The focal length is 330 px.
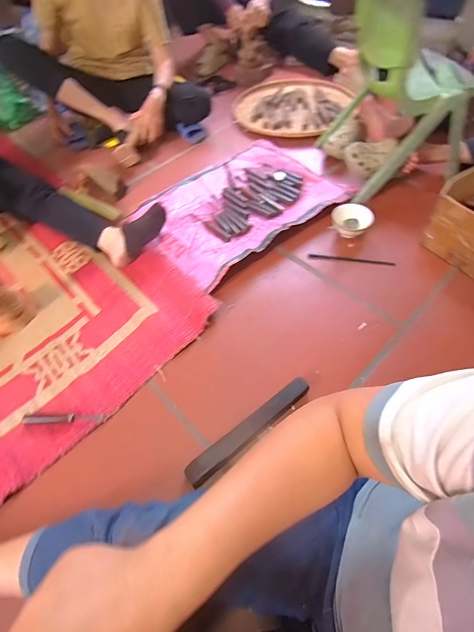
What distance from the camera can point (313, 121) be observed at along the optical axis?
50.83 inches

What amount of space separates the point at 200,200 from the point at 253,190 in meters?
0.180

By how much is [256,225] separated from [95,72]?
3.175 feet

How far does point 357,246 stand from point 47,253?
3.041ft

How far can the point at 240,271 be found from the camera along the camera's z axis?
880 mm

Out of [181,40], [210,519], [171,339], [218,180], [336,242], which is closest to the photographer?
[210,519]

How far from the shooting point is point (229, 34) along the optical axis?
1609mm

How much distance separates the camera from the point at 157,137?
124.7 cm

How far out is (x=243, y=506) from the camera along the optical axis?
25.3 cm

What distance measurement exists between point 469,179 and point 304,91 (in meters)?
0.825

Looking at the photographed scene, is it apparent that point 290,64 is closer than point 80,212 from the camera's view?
No

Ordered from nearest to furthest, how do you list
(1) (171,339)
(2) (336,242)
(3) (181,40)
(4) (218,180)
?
(1) (171,339)
(2) (336,242)
(4) (218,180)
(3) (181,40)

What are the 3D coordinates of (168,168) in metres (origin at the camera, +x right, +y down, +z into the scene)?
(-0.274, -0.593, 1.329)

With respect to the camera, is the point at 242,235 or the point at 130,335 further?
the point at 242,235

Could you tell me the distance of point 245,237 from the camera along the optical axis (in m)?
0.972

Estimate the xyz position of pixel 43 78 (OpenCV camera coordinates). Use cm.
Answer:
(-65.5, -80.5, 111.7)

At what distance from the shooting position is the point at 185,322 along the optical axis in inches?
32.82

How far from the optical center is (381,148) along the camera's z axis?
3.231 feet

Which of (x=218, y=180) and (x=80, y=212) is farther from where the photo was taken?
(x=218, y=180)

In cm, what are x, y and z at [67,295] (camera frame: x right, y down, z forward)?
(-47.3, -5.8, 92.0)

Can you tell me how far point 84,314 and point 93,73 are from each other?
1.050 meters

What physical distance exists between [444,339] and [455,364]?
59mm

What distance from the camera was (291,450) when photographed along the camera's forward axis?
28.4 centimetres
